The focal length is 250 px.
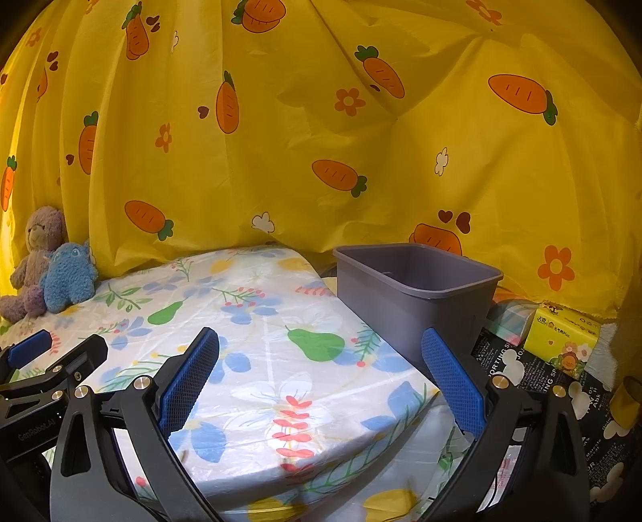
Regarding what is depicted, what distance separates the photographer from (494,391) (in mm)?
58

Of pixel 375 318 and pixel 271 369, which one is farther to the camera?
pixel 375 318

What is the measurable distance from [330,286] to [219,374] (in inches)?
14.09

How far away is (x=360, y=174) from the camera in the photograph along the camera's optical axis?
674 mm

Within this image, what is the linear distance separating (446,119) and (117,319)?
83.1 cm

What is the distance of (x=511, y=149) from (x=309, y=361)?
0.515m

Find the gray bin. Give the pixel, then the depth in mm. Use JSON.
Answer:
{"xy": [413, 297], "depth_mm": 257}

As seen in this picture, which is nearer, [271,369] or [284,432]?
[284,432]

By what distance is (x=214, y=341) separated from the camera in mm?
103

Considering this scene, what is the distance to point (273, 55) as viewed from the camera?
489mm

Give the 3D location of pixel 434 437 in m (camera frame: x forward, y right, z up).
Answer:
(0.210, 0.132, -0.201)

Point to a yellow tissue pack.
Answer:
(562, 339)

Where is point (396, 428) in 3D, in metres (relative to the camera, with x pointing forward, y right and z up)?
(0.194, 0.075, -0.161)

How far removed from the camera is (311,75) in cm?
51.7

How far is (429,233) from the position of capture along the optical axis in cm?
57.5

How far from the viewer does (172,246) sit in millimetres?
613

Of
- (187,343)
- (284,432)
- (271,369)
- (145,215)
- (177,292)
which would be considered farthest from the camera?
(145,215)

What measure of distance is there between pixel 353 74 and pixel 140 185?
0.643m

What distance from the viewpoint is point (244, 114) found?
515 millimetres
